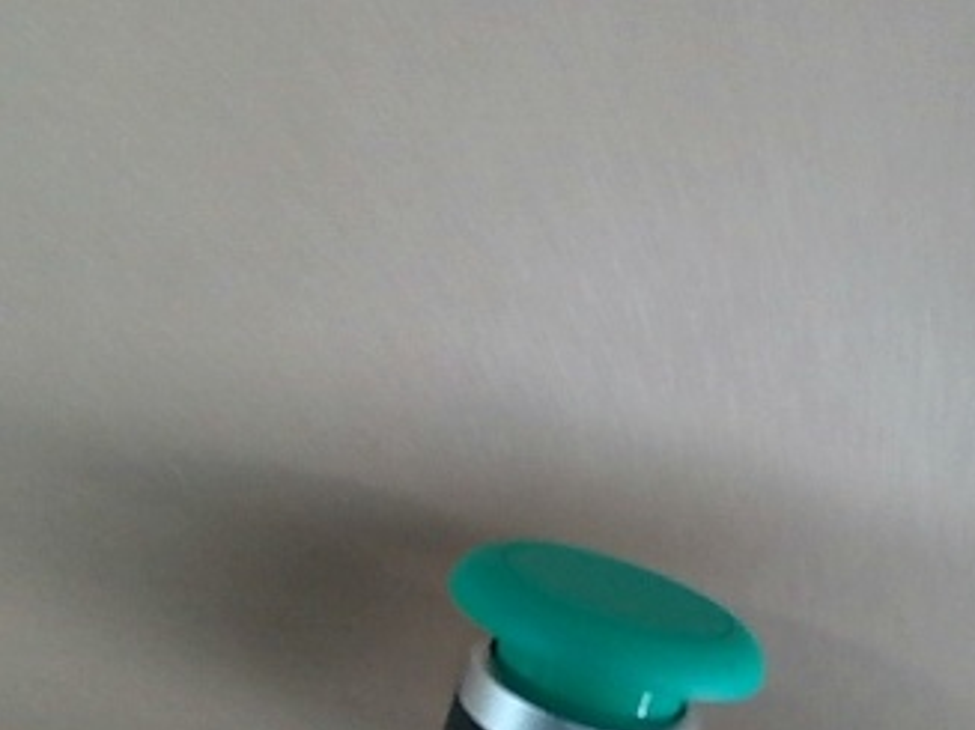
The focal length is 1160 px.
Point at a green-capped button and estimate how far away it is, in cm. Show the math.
Position in the image: (603, 639)
Endpoints: (452, 592), (752, 692)
Span in pixels = sqrt((752 - 452)^2 + (692 - 592)^2) = 316 px
Actual span ≈ 3.9 cm
Depth = focal length * actual span / span in pixels = 1160 * 3.9 / 316 = 14.3 cm
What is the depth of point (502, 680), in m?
0.143
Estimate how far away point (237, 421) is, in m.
0.184
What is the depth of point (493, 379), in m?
0.183
